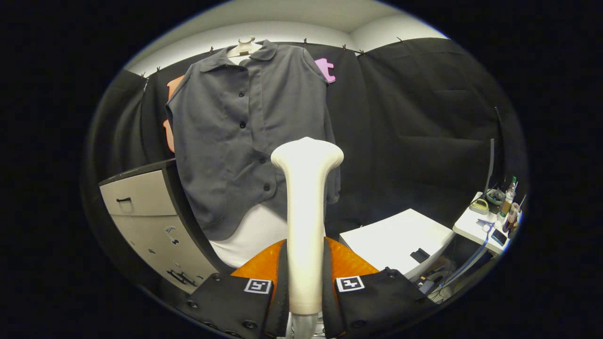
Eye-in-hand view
What is the distance between the camera and the white garment at (249,236)? Roughly is fine.
425 mm

Find the distance between the dark grey button-up shirt at (235,136) and the camera. Roughly is fine.
369 mm

Estimate depth: point (395,204). Roughly is fine.
1176 mm

Along the viewing direction, how far away is point (372,87)? Roughly is fine.
1086 mm

Please compare point (398,106) and point (234,73) and say which is nearer to the camera.
point (234,73)

